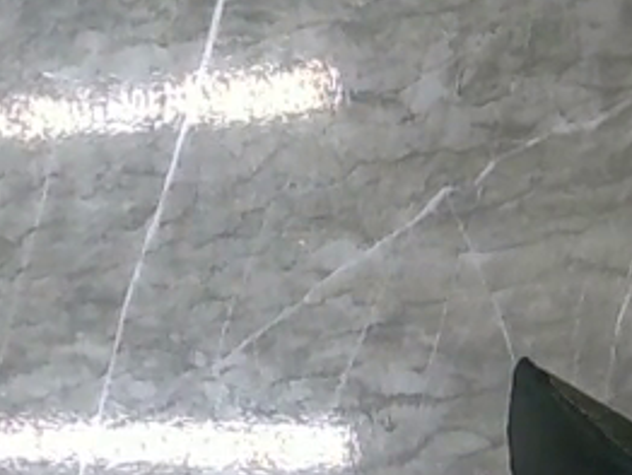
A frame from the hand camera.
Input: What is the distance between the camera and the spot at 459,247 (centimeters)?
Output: 28.0 centimeters.
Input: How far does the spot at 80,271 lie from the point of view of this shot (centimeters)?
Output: 31.0 centimeters.
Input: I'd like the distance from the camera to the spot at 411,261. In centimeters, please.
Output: 28.4 centimeters.
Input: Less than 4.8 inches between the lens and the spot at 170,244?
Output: Nope.
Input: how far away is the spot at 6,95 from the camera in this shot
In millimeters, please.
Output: 311 millimeters.
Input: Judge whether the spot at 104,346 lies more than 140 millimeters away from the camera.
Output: Yep.
